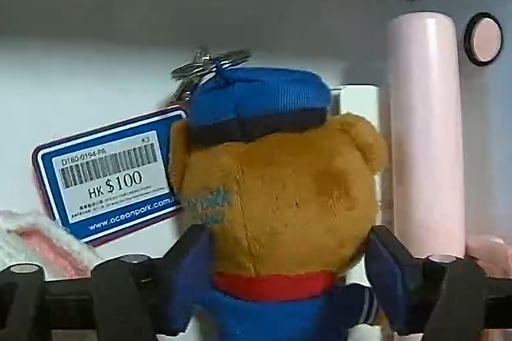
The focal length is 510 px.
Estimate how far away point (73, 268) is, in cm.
13.9
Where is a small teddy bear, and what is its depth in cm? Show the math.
Pixel: (275, 174)
Endpoints: (186, 217), (370, 227)
Span in the image = √((370 − 186)² + (227 − 217)²) = 184 px
Actual span ≈ 5.3 cm
Depth = focal length × actual span ÷ span in the image = 510 × 5.3 ÷ 184 = 14.7 cm
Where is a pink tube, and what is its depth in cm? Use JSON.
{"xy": [426, 98], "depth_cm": 18.3}
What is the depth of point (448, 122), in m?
0.183
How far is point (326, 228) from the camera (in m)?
0.132
